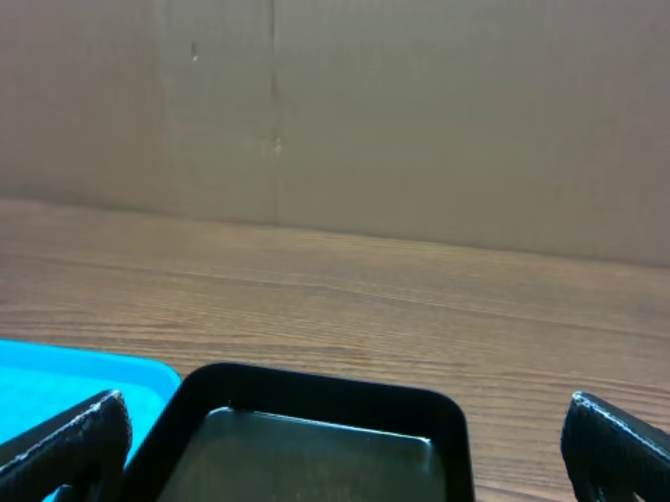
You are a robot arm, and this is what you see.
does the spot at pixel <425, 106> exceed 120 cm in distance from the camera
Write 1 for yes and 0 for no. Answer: 0
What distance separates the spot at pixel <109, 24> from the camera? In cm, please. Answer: Maybe 55.2 cm.
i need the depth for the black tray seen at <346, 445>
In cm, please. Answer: The depth is 30.8 cm.
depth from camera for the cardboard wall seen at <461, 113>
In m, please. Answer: I'd say 0.537 m.
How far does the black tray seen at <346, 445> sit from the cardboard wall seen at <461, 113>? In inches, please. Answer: Approximately 15.8 in.
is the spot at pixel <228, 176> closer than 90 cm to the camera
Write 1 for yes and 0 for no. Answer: 1
